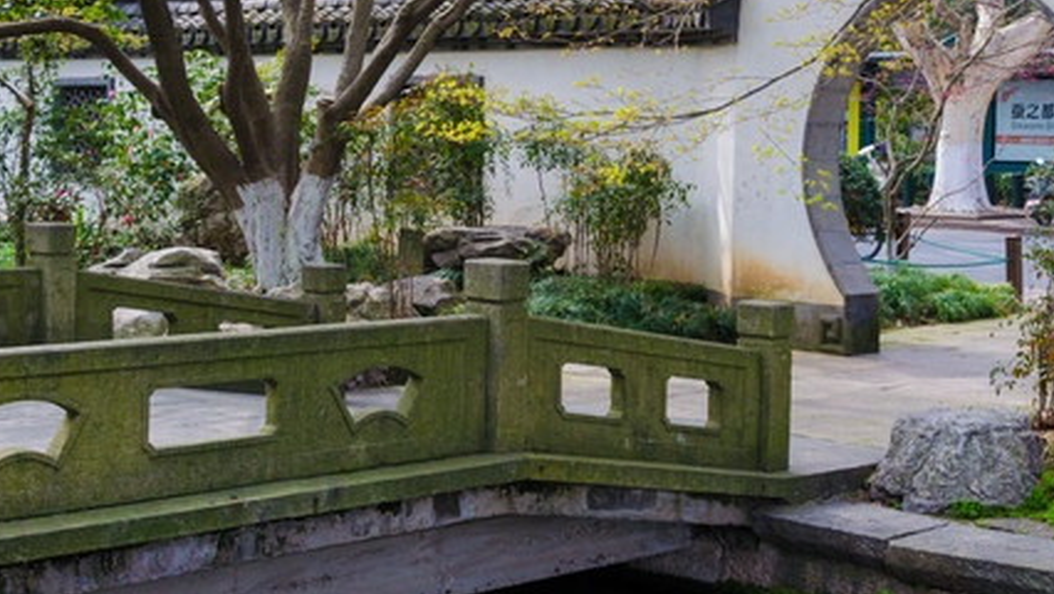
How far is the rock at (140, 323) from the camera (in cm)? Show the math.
Edge pixels: (111, 323), (169, 323)
Actual size ~ 30.5 cm
Apparent size = 169 - 111 = 58 px
Focal length ~ 1620 px
Depth = focal length * actual size / apparent size = 1620 * 30.5 / 58 = 851.9 cm
